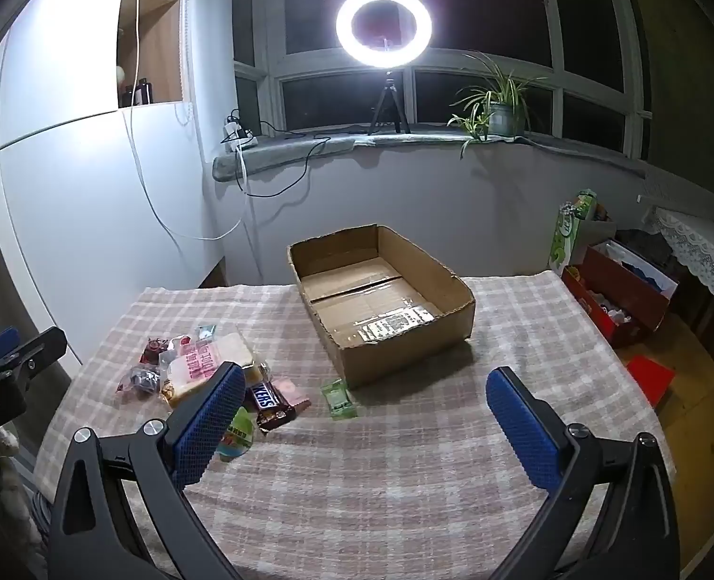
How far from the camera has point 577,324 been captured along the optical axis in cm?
32.5

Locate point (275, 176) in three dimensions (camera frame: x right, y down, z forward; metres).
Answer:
(-0.233, -0.320, 0.761)

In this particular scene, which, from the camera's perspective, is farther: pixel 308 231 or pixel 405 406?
pixel 308 231

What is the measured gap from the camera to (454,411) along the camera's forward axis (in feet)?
0.844

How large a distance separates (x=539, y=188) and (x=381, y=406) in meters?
0.820

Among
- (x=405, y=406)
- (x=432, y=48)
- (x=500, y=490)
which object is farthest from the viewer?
(x=432, y=48)

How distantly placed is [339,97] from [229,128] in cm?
72.9

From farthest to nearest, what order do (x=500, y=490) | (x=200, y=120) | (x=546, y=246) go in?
1. (x=546, y=246)
2. (x=200, y=120)
3. (x=500, y=490)

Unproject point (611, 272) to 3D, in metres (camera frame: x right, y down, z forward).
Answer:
(0.688, -0.044, 0.567)

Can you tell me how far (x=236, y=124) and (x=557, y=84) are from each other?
1.665 meters

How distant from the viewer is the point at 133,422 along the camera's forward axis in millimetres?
245

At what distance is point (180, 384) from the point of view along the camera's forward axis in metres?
0.239

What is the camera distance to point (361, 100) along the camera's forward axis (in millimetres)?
1281

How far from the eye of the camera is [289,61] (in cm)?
111.6

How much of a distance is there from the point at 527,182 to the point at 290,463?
0.896 m

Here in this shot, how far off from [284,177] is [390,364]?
2.158 feet

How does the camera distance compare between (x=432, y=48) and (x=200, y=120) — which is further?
(x=432, y=48)

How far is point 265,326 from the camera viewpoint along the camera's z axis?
0.391 meters

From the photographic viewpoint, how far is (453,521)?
16.5 centimetres

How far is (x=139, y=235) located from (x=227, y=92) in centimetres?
64.9

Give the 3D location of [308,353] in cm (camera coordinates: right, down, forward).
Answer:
(-5.8, 7.7, 34.6)

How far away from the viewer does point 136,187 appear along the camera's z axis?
47.4 cm

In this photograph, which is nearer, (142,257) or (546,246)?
(142,257)
